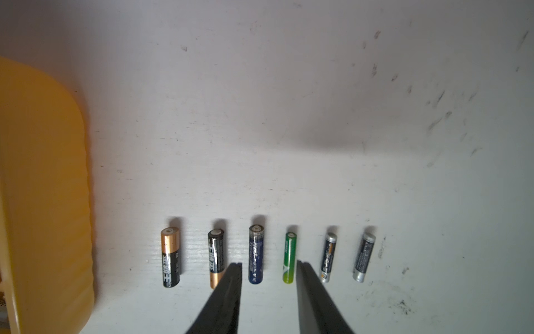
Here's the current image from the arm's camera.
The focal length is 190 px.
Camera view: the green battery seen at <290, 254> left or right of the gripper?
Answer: Hmm, right.
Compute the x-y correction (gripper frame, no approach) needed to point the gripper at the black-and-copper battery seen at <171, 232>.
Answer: In the gripper's frame, pointing the fingers straight at the black-and-copper battery seen at <171, 232> calls for a shift of 82 millimeters to the left and 31 millimeters down.
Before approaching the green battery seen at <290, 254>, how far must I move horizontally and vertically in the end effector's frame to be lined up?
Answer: The sideways and vertical offset from the gripper's axis to the green battery seen at <290, 254> is 20 millimeters to the right and 51 millimeters down.
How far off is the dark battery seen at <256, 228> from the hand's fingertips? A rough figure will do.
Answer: I estimate 67 millimeters.
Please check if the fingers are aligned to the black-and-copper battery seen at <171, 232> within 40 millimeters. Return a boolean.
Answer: false
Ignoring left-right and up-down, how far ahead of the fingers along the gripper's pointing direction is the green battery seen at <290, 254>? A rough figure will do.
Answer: The green battery seen at <290, 254> is 53 millimeters ahead.
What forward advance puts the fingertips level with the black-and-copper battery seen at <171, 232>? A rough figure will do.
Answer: About 56 millimeters along the axis.
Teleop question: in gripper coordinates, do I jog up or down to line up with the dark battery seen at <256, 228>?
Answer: In the tool frame, the vertical direction toward the dark battery seen at <256, 228> is down.
